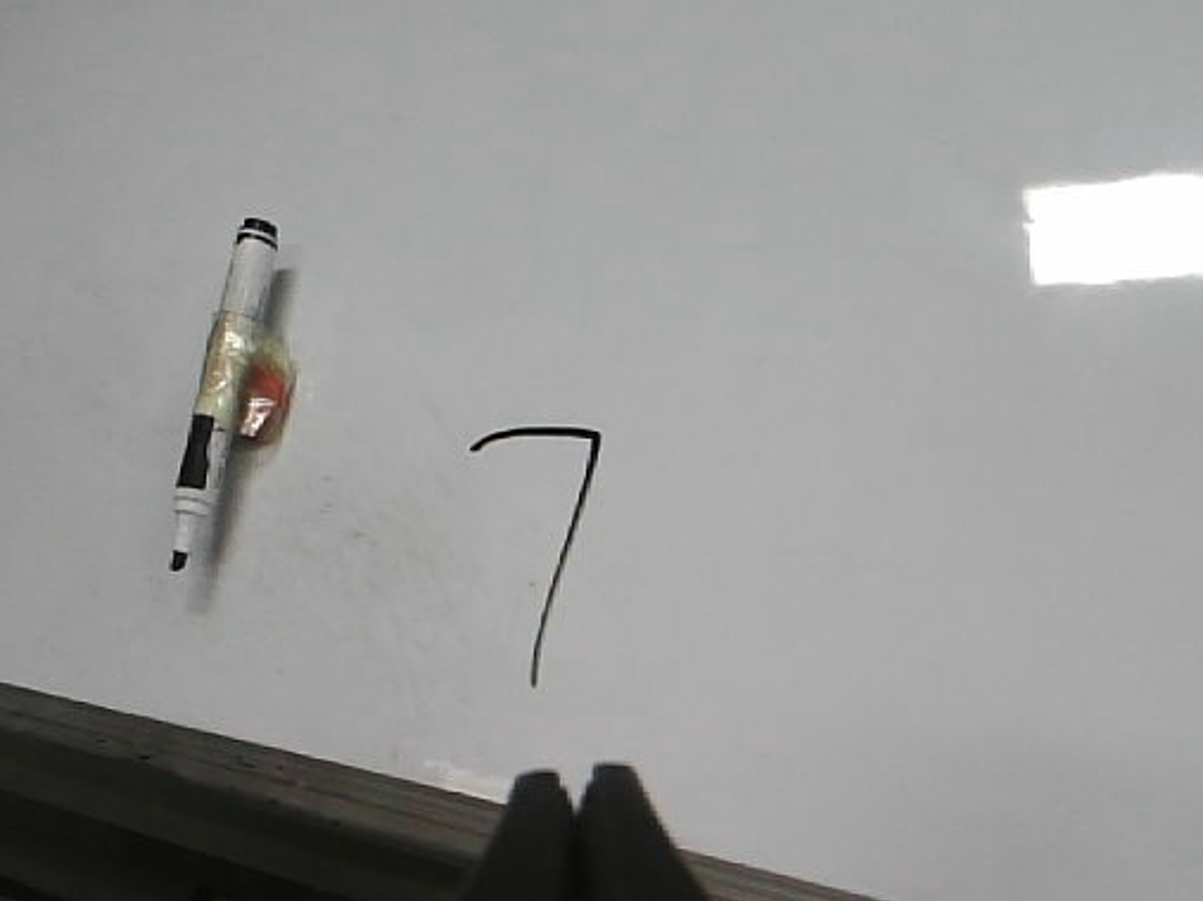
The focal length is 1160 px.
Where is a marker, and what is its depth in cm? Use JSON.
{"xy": [217, 411], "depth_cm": 42.7}
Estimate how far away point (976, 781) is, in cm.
29.0
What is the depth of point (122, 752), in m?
0.43
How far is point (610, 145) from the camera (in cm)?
39.9
